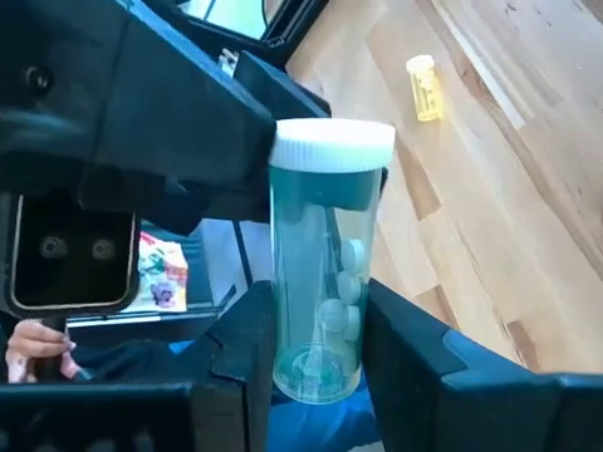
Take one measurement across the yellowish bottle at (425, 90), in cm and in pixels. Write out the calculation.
Real size ≈ 6.6 cm
Edges: (418, 57), (432, 119)
Apparent size = √((432 − 418)² + (119 − 57)²) = 64 px
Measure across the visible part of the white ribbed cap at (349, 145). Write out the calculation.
Real size ≈ 2.5 cm
Edges: (274, 145), (393, 145)
Apparent size = 393 − 274 = 119 px
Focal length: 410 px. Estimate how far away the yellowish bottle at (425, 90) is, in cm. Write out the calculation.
Distance = focal length × real size ÷ apparent size = 410 × 6.6 ÷ 64 = 42.3 cm
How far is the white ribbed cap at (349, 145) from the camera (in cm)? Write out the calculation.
Distance = focal length × real size ÷ apparent size = 410 × 2.5 ÷ 119 = 8.6 cm
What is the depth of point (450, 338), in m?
0.072
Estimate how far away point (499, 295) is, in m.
0.358
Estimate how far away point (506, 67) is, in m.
0.362
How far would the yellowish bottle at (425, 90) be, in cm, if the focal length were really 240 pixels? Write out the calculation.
Distance = focal length × real size ÷ apparent size = 240 × 6.6 ÷ 64 = 24.8 cm
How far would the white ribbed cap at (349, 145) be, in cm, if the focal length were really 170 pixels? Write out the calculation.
Distance = focal length × real size ÷ apparent size = 170 × 2.5 ÷ 119 = 3.6 cm
